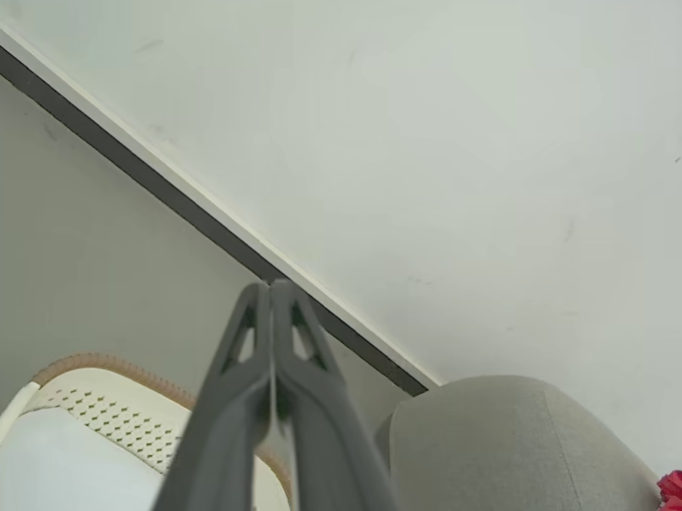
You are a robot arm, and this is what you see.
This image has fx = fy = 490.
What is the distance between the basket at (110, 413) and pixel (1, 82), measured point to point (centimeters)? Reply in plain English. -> The segment joining the basket at (110, 413) and pixel (1, 82) has a length of 52.7 centimeters.
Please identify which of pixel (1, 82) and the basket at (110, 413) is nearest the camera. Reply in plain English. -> Of pixel (1, 82) and the basket at (110, 413), the camera is closer to the basket at (110, 413).
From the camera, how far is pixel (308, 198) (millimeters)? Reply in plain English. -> Seen from the camera, pixel (308, 198) lies at a depth of 777 millimeters.
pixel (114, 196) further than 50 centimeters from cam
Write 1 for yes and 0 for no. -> 1
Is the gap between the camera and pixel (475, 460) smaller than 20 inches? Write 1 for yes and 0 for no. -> 0
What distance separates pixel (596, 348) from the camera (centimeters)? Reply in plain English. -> The depth of pixel (596, 348) is 96.3 centimeters.
